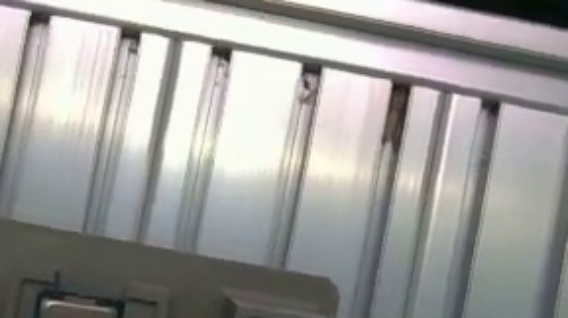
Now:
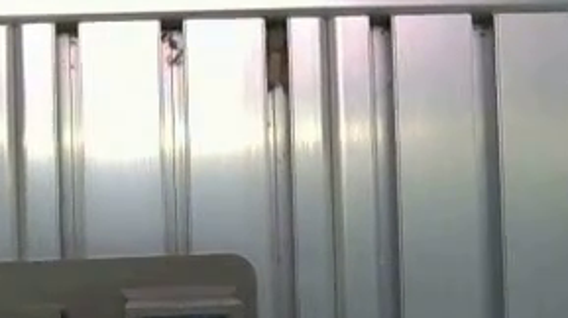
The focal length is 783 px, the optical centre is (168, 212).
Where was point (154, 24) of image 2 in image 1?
[297, 65]
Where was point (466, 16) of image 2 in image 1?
[565, 118]
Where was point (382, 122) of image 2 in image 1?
[472, 193]
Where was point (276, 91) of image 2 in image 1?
[387, 145]
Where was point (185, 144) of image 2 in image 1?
[300, 174]
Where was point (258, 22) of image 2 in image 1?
[386, 83]
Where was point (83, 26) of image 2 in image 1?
[236, 54]
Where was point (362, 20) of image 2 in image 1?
[475, 101]
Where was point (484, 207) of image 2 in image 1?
[544, 283]
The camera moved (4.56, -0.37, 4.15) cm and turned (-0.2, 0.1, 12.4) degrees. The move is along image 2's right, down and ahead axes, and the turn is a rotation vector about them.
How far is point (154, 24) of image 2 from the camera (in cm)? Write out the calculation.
Same point in image 1: (297, 65)
Lens distortion: small
Corrected for the turn = (297, 65) rotated by (0.2, -0.1, -12.4) degrees = (261, 38)
Parallax in x = 261 - 154 = 107 px
Pixels from centre = 261 - 168 = 93 px
Depth = (focal length * move right - pixels from centre * move ahead) / parallax = (783 * 4.56 - 93 * 4.15) / 107 = (3570.48 - 385.95) / 107 = 3184.53 / 107 = 29.8 cm
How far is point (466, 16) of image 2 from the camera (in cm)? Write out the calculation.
Same point in image 1: (565, 118)
Lens distortion: small
Corrected for the turn = (565, 118) rotated by (0.2, -0.1, -12.4) degrees = (534, 32)
Parallax in x = 534 - 466 = 68 px
Pixels from centre = 534 - 168 = 366 px
Depth = (focal length * move right - pixels from centre * move ahead) / parallax = (783 * 4.56 - 366 * 4.15) / 68 = (3570.48 - 1518.9) / 68 = 2051.58 / 68 = 30.2 cm
